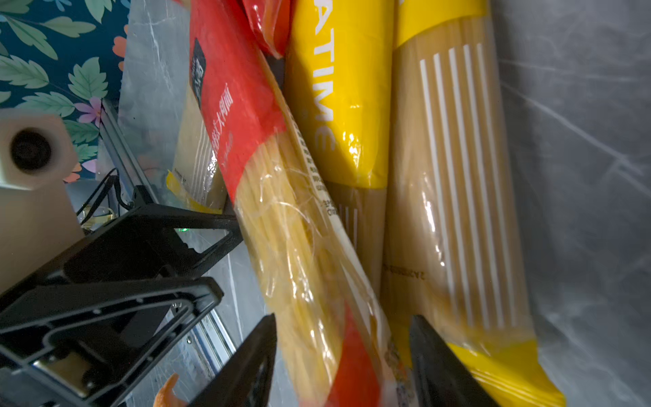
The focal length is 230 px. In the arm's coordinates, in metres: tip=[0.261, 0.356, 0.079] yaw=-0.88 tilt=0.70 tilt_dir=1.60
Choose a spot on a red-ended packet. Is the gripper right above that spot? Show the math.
Red-ended packet: pixel (315, 287)
Spot straight below the gripper: (337, 326)
Offset right in the picture ≈ -0.005 m
Offset up in the picture ≈ 0.017 m
Picture right, in the arm's axes = (cos(yaw), sin(yaw)) = (cos(-0.88), sin(-0.88)) = (0.637, -0.771)
Picture up, in the arm's axes = (-sin(yaw), cos(yaw)) = (0.771, 0.637)
Move = offset right × picture right + offset up × picture up = -0.005 × (0.637, -0.771) + 0.017 × (0.771, 0.637) = (0.010, 0.015) m
Target = tip + move = (0.261, 0.356) + (0.010, 0.015) = (0.271, 0.371) m
Length of the move = √(0.010² + 0.015²) = 0.018 m
Lined up (within 0.02 m)? 0.018 < 0.02, so yes
